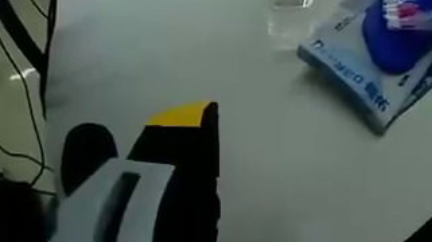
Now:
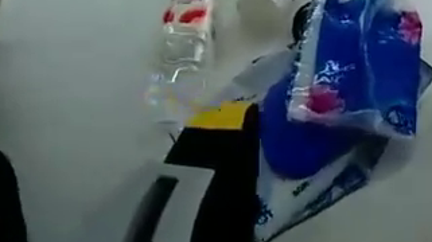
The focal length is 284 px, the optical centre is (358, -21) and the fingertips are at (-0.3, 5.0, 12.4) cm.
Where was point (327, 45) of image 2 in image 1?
out of view
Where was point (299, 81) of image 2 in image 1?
[389, 0]
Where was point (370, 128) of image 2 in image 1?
out of view
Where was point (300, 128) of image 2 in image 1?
[396, 34]
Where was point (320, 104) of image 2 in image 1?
[408, 14]
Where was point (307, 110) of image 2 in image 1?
[400, 20]
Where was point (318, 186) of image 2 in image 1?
[415, 77]
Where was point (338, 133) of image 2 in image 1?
[424, 34]
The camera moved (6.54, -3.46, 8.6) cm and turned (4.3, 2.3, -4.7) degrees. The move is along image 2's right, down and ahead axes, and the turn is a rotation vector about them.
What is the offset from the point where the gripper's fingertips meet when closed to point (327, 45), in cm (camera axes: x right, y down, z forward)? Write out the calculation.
Same point in image 1: out of view, so can't triangulate
Depth ≈ 23.8 cm
Right of the camera = (x - centre x) * depth / focal length = (327 - 358) * 23.8 / 284 = -2.6 cm
Down from the camera = (y - centre y) * depth / focal length = (45 - (-21)) * 23.8 / 284 = 5.5 cm
Offset = (right, down, depth) - fingertips = (-2.6, 5.5, 23.8) - (-0.3, 5.0, 12.4) = (-2.3, 0.5, 11.4) cm
If I closed now, would that point be between the fingertips? no
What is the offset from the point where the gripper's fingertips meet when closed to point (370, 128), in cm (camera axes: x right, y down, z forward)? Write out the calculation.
Same point in image 1: out of view, so can't triangulate
Depth ≈ 18.2 cm
Right of the camera ≈ 0.8 cm
Down from the camera ≈ 10.5 cm
Offset = (right, down, depth) - fingertips = (0.8, 10.5, 18.2) - (-0.3, 5.0, 12.4) = (1.1, 5.5, 5.8) cm
If I closed now, would that point be between the fingertips? no
